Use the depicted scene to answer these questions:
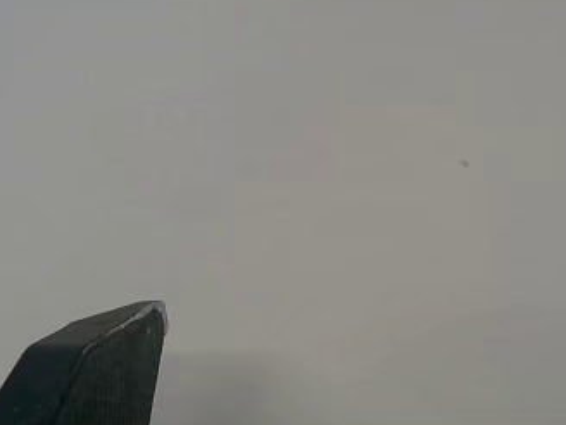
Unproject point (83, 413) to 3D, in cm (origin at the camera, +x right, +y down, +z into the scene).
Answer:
(-2.1, 2.1, 7.1)

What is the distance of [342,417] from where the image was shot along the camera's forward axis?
10.5 cm

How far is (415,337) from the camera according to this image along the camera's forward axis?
114 millimetres

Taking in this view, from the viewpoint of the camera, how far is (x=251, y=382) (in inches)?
4.43

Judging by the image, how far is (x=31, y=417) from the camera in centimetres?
6.5

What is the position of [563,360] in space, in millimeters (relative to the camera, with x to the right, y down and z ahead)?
(46, 24, 105)

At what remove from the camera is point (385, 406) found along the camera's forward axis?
0.345 feet

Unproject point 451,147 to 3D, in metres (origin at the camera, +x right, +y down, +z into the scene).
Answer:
(0.038, -0.015, 0.152)

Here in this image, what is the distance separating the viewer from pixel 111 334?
0.08 m

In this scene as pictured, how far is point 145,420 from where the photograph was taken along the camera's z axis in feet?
0.30

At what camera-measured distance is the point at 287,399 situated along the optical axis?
0.358ft

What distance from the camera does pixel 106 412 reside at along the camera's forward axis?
0.253 feet
